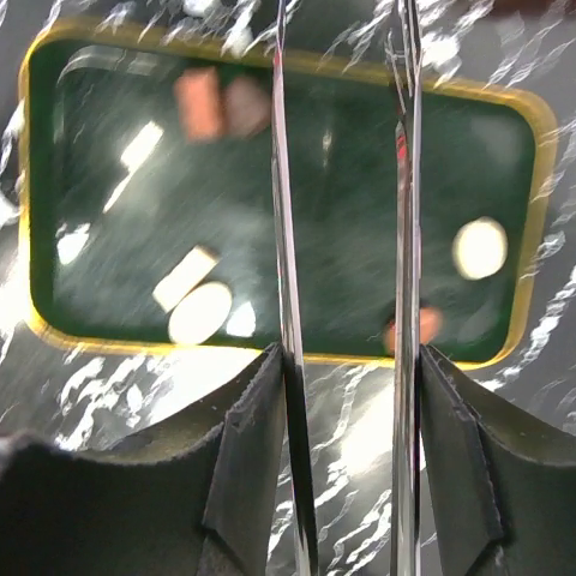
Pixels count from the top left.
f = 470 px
| remaining stroke from the jaw tips to the black gold-rimmed tray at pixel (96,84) | 19.1 cm |
| L/R of the black gold-rimmed tray w.r.t. gripper | Left |
